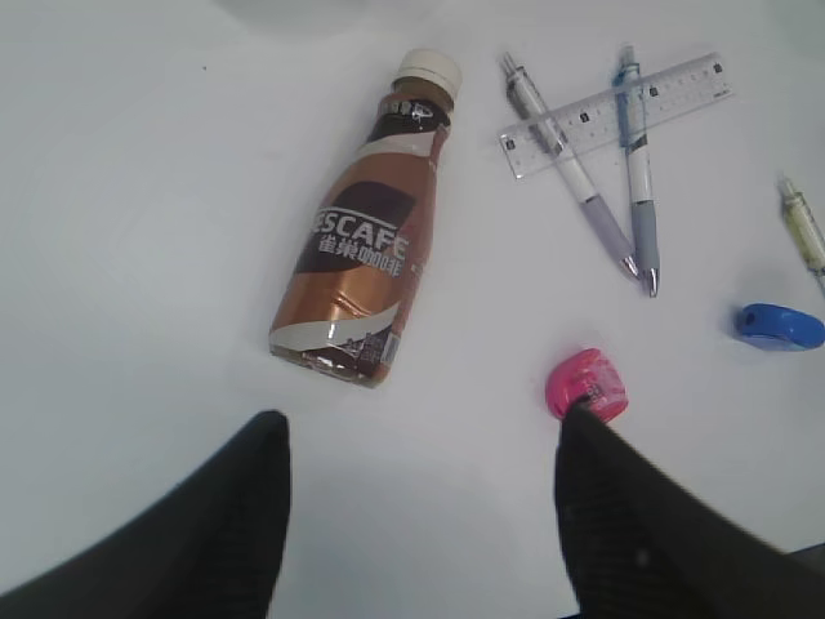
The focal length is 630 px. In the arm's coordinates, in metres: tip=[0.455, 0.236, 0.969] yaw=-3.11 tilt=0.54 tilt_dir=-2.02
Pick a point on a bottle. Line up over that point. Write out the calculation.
Bottle: at (339, 323)
Going straight down, the gripper lands at: (308, 391)
Error right in the image: about 0.006 m
Error up in the image: about 0.032 m
Image right, in the arm's axes = (cos(yaw), sin(yaw)) = (cos(-3.11), sin(-3.11)) = (-1.000, -0.032)
Image up, in the arm's axes = (-sin(yaw), cos(yaw)) = (0.032, -1.000)
Move = error right * image right + error up * image up = 0.006 * (-1.000, -0.032) + 0.032 * (0.032, -1.000) = (-0.005, -0.032) m
Goal = tip + move = (0.455, 0.236) + (-0.005, -0.032) = (0.450, 0.204) m
Distance to move = sqrt((-0.005)^2 + (-0.032)^2) = 0.032 m
Lined up before moving (within 0.02 m)? 0.032 >= 0.02, so no
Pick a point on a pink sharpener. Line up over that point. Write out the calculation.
Pink sharpener: at (588, 374)
Going straight down, the gripper lands at: (308, 391)
Error right in the image: about 0.148 m
Error up in the image: about 0.009 m
Image right, in the arm's axes = (cos(yaw), sin(yaw)) = (cos(-3.11), sin(-3.11)) = (-1.000, -0.032)
Image up, in the arm's axes = (-sin(yaw), cos(yaw)) = (0.032, -1.000)
Move = error right * image right + error up * image up = 0.148 * (-1.000, -0.032) + 0.009 * (0.032, -1.000) = (-0.148, -0.014) m
Goal = tip + move = (0.455, 0.236) + (-0.148, -0.014) = (0.307, 0.222) m
Distance to move = sqrt((-0.148)^2 + (-0.014)^2) = 0.149 m
Lined up before moving (within 0.02 m)? 0.149 >= 0.02, so no
